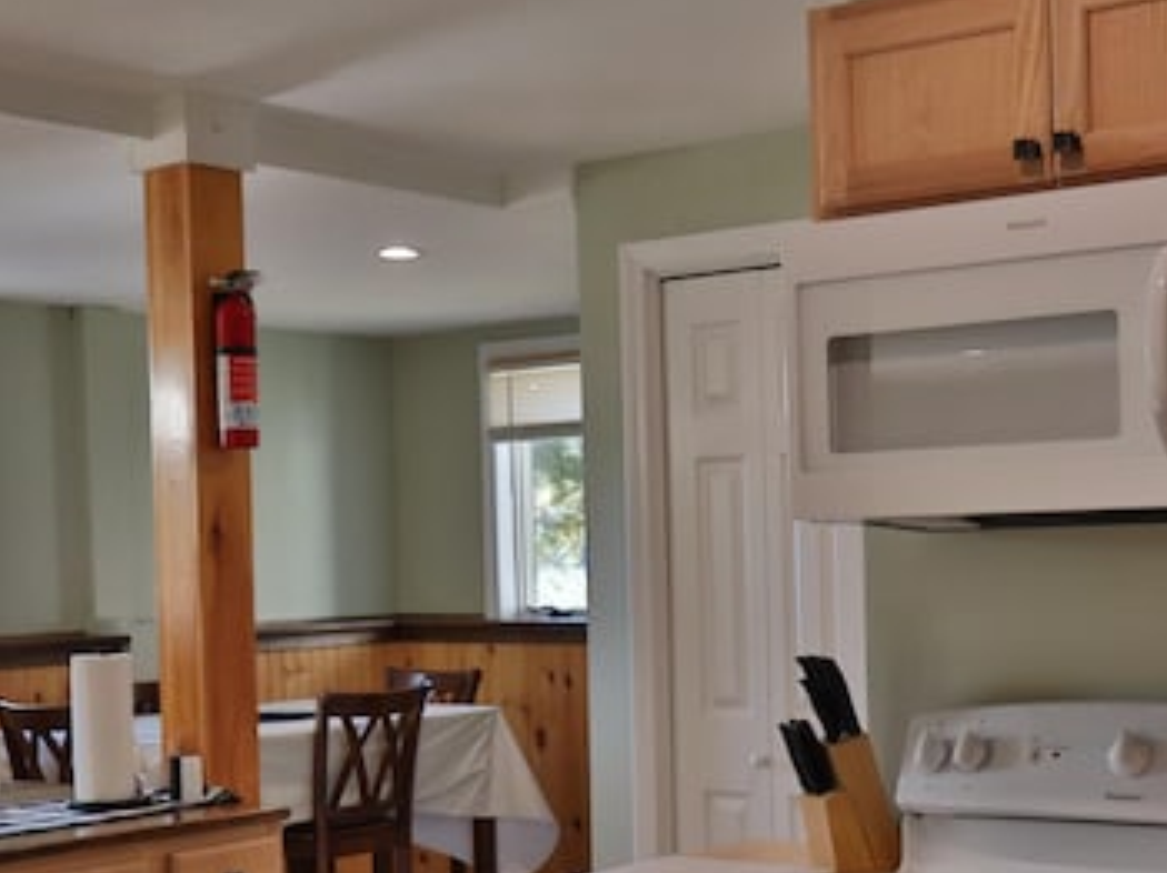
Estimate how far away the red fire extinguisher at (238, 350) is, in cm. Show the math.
Edge pixels: (232, 271), (238, 450)
Physical size ≈ 35.1 cm
Size in the image = √((238 − 232)² + (450 − 271)²) = 179 px
Focal length ≈ 1890 px
Distance = focal length × physical size / size in the image = 1890 × 35.1 / 179 = 370.6 cm
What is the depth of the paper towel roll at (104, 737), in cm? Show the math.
Edge pixels: (101, 652), (106, 803)
Physical size ≈ 28.2 cm
Size in the image = √((106 − 101)² + (803 − 652)²) = 151 px
Distance = focal length × physical size / size in the image = 1890 × 28.2 / 151 = 353.0 cm
